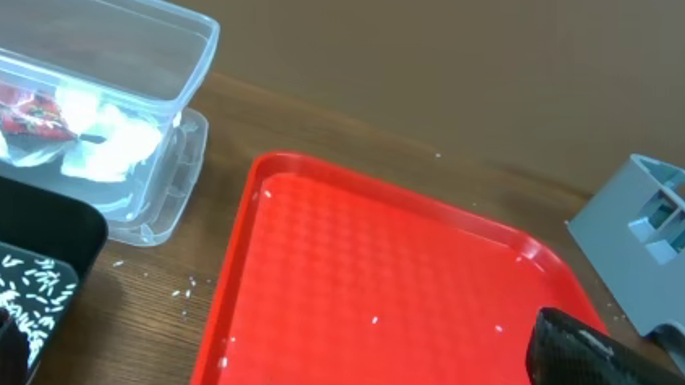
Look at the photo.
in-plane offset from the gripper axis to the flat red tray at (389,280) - 8.4 cm to the right, 18.8 cm down.
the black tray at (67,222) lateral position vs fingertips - 12.0 cm to the left.
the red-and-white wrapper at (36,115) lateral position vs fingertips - 14.1 cm to the left.
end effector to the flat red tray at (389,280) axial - 23.9 cm.
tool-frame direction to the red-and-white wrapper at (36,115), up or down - Down.
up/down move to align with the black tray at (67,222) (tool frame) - 9.7 cm down.
